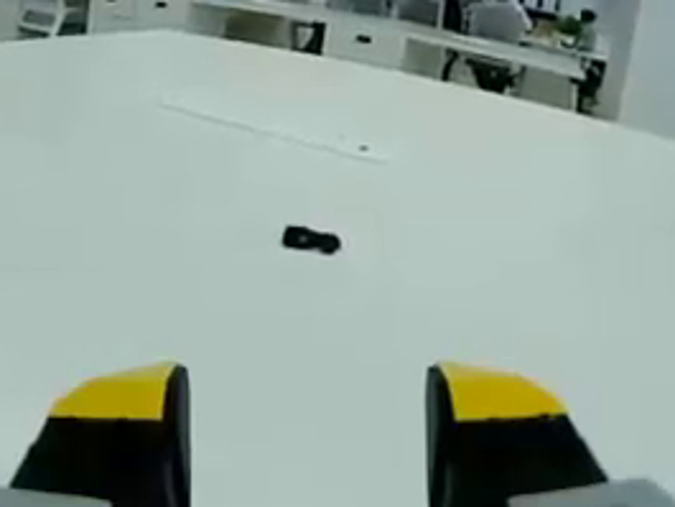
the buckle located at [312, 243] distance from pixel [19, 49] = 68.0 centimetres.
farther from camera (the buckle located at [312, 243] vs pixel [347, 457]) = The buckle located at [312, 243].
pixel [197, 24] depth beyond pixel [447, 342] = 217.6 centimetres.
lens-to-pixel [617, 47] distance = 210.6 centimetres.
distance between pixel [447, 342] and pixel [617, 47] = 242.1 centimetres.
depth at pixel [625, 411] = 21.1 centimetres.
